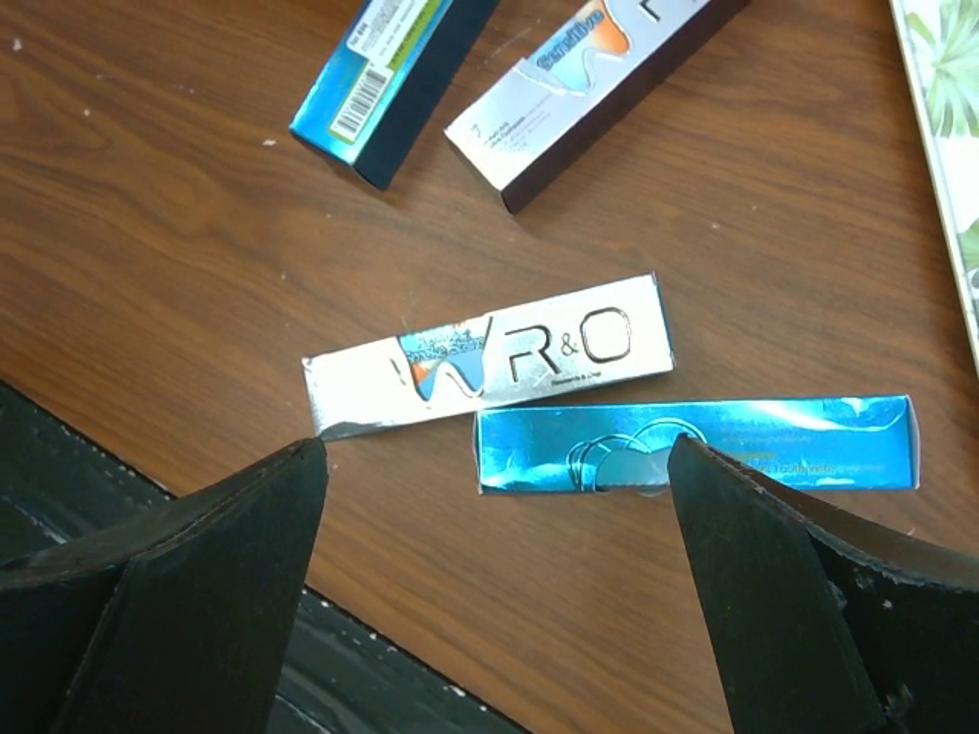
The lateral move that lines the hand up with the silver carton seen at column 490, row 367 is 4 mm left.
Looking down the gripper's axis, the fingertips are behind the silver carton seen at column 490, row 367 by 110 mm.
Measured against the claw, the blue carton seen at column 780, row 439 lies right.
